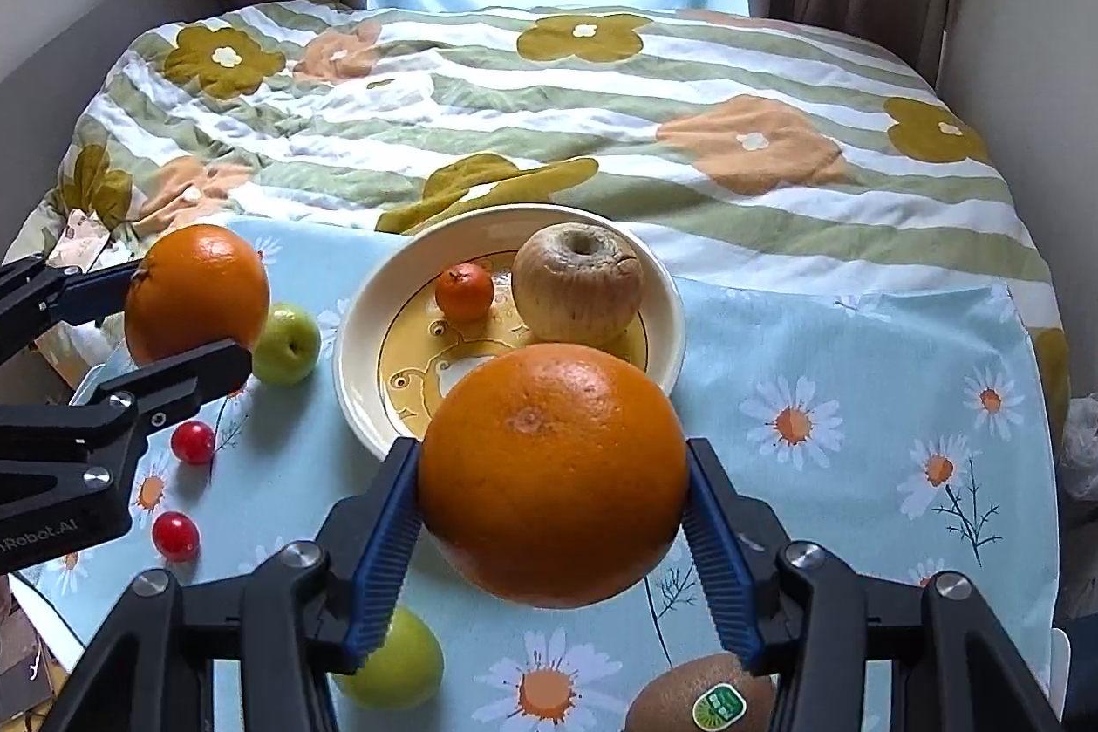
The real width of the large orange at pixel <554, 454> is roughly 0.052 meters.
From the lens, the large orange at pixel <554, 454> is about 0.093 meters away.
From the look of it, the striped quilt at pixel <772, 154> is 0.707 meters from the camera.
